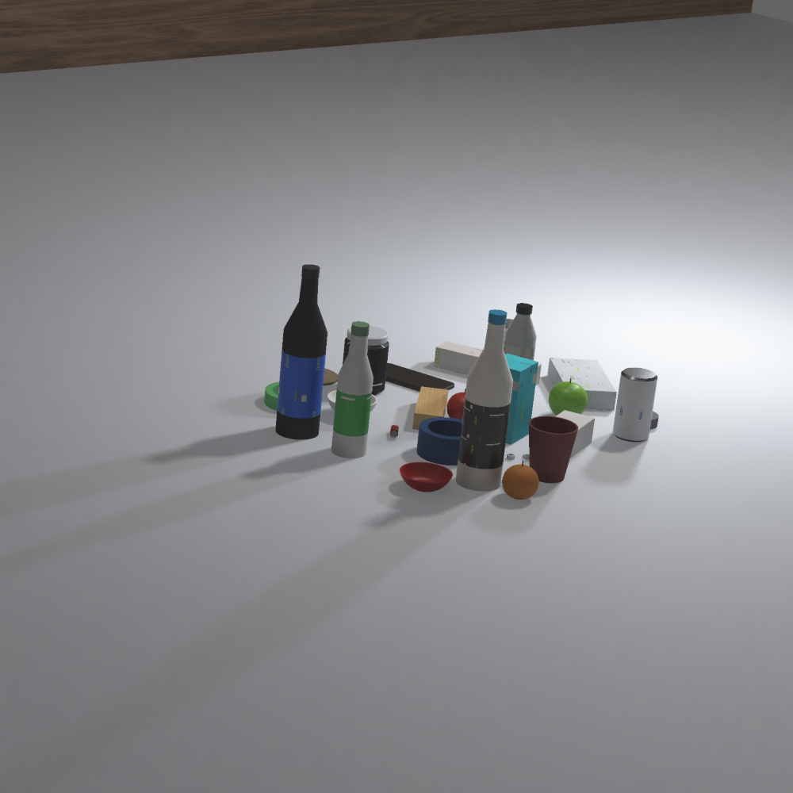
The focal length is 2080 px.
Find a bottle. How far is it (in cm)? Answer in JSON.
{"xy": [302, 364], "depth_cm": 354.2}
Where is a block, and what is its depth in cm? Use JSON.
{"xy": [430, 404], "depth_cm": 372.8}
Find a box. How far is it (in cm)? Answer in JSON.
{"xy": [585, 378], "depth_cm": 392.5}
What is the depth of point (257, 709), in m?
2.687
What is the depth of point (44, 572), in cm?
300.4
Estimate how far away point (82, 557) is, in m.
3.066
